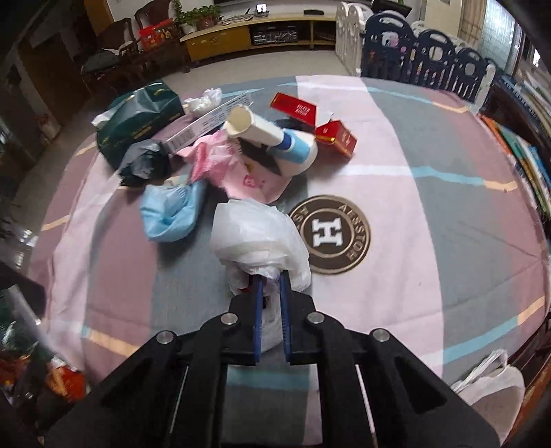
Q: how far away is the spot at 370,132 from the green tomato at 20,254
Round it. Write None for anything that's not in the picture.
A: None
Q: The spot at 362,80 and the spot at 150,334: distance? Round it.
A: My estimate is 52 centimeters.
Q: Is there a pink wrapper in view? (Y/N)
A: Y
